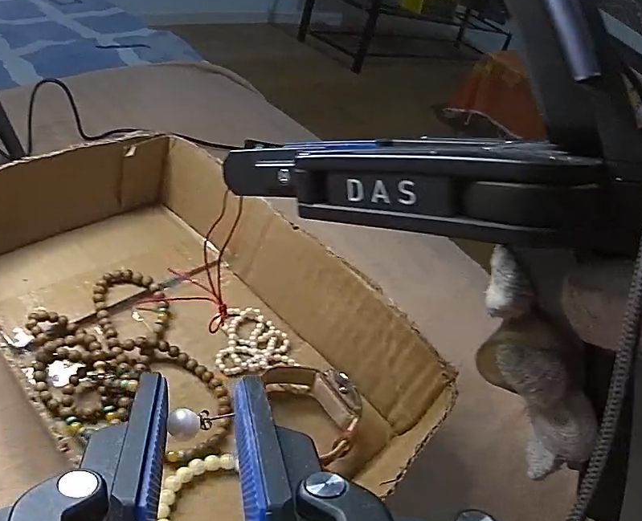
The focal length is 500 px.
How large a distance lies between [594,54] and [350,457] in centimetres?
22.1

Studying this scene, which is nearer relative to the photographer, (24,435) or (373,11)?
(24,435)

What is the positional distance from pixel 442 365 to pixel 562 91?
16.6 centimetres

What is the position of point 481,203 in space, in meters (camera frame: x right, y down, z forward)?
(0.038, -0.013, 0.110)

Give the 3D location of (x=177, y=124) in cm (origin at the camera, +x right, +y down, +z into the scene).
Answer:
(-13.9, -13.7, 46.5)

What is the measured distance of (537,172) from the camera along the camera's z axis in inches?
3.98

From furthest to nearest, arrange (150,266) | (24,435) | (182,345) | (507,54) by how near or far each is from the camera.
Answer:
(507,54) > (150,266) > (182,345) > (24,435)

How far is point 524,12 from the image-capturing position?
0.10 m

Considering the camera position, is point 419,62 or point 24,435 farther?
point 419,62

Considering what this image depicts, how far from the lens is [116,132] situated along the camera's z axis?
419 millimetres

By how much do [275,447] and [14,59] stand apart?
644 mm

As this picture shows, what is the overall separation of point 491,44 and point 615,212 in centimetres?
332.2

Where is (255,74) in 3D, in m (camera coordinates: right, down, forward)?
(-0.190, -0.604, 1.517)

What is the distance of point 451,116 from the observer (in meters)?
1.66

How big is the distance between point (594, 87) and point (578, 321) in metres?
0.06

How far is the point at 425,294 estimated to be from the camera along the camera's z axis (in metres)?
0.39

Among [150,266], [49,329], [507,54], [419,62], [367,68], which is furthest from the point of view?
[419,62]

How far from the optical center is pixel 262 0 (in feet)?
6.34

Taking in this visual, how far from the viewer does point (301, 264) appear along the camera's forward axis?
0.30 meters

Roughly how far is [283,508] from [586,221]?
0.290 feet

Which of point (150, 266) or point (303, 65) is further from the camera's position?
point (303, 65)

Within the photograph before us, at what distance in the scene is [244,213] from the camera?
314mm

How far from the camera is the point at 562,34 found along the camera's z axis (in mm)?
99
